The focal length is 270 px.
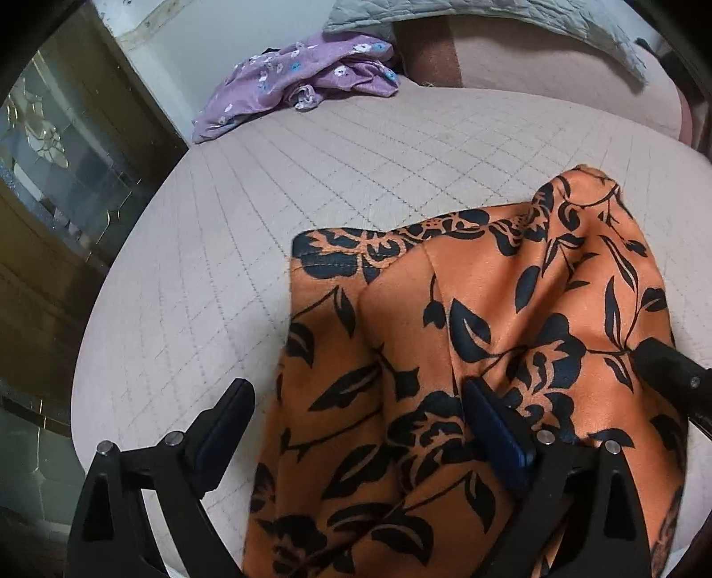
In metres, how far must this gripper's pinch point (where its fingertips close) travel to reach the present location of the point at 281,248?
0.130

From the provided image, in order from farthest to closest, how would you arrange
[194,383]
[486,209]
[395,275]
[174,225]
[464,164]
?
1. [174,225]
2. [464,164]
3. [194,383]
4. [486,209]
5. [395,275]

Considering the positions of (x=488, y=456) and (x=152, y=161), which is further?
(x=152, y=161)

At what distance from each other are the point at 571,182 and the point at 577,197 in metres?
0.012

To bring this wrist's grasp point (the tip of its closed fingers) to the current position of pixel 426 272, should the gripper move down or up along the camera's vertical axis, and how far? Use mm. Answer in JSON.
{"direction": "up", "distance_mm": 48}

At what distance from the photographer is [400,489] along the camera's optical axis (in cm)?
8.5

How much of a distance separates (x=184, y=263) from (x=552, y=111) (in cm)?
54.4

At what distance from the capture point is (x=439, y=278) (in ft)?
0.344

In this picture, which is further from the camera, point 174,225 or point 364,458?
point 174,225

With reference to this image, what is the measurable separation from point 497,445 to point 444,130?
310 millimetres

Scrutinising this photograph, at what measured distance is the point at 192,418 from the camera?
157 mm

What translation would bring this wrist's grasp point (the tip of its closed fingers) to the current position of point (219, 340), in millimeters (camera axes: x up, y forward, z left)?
(9, 53, 100)

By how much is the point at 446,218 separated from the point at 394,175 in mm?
100

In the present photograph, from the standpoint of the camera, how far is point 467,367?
0.299ft

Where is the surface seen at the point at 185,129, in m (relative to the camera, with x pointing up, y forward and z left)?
(0.664, 0.721, 0.642)

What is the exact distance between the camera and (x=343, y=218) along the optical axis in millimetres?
211

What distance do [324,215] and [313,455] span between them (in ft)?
0.603

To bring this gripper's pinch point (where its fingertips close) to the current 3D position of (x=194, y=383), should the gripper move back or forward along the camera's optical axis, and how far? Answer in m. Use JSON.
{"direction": "forward", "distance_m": 0.041}

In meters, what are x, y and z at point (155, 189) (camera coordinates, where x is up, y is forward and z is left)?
(0.402, 0.693, 0.692)

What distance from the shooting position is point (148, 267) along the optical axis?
27.8 centimetres

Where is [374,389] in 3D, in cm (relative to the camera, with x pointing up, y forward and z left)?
(-3.3, 10.3, -0.7)

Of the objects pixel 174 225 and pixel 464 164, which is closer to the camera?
pixel 464 164

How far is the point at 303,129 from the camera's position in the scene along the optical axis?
1.077 ft

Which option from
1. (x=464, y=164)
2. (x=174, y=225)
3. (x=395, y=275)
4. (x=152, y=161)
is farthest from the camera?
(x=152, y=161)

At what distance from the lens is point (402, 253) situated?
0.383 ft

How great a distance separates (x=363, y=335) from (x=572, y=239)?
12.0 cm

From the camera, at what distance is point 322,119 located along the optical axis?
0.330 meters
